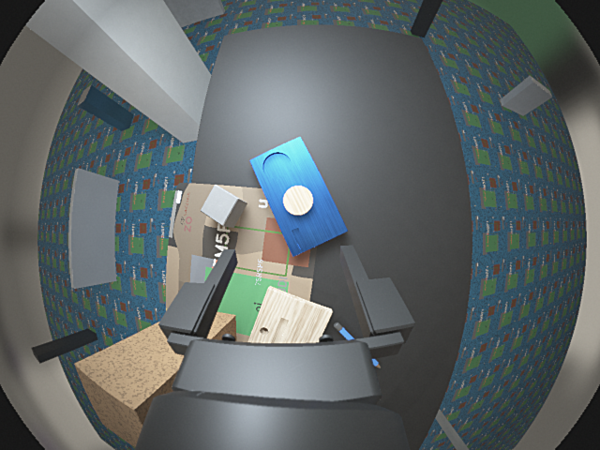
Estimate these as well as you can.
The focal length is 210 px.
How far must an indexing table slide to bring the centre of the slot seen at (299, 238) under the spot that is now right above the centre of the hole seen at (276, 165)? 0.12 meters
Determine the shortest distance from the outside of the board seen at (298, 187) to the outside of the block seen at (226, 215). 0.03 meters
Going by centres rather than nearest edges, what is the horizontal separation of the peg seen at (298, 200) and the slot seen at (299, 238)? 0.06 meters
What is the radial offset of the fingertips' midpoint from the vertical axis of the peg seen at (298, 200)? 0.07 meters
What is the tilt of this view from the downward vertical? 5 degrees
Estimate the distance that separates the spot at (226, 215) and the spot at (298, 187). 0.11 meters
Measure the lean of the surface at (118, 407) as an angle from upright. 90 degrees
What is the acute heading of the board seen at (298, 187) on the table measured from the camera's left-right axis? 65 degrees
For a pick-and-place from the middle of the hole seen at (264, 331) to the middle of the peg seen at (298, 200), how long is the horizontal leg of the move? 0.22 meters
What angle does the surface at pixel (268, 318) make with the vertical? 90 degrees
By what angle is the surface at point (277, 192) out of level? 0 degrees
